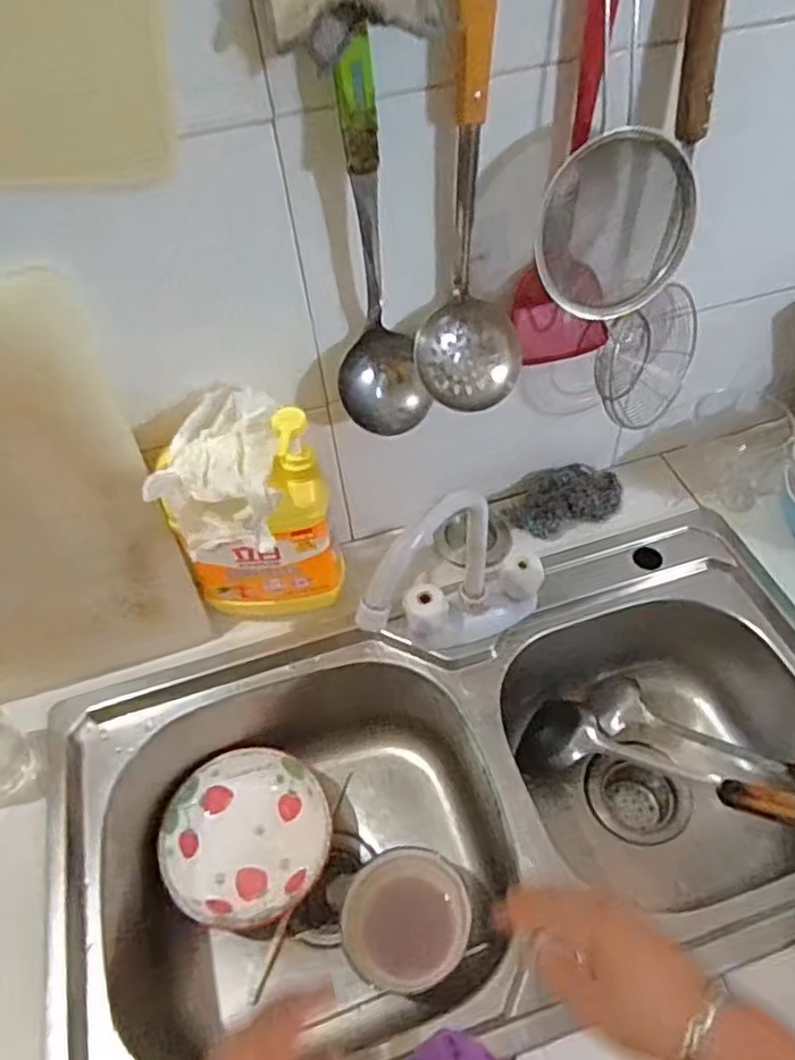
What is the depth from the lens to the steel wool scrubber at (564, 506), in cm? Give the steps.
Opposite edges: (507, 519), (620, 481)
Physical size across the view: about 13.6 cm
Apparent size = sqrt((620 - 507)^2 + (519 - 481)^2) = 119 px
Focal length: about 700 px
Distance from the camera = focal length * physical size / apparent size = 700 * 13.6 / 119 = 80.0 cm
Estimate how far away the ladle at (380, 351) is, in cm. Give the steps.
Opposite edges: (336, 61), (400, 435)
Physical size across the view: about 28.8 cm
Apparent size = sqrt((400 - 336)^2 + (435 - 61)^2) = 379 px
Distance from the camera = focal length * physical size / apparent size = 700 * 28.8 / 379 = 53.2 cm
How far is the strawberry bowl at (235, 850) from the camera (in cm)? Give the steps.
Opposite edges: (245, 748), (245, 931)
Physical size across the view: about 19.5 cm
Apparent size = 931 - 748 = 183 px
Distance from the camera = focal length * physical size / apparent size = 700 * 19.5 / 183 = 74.6 cm
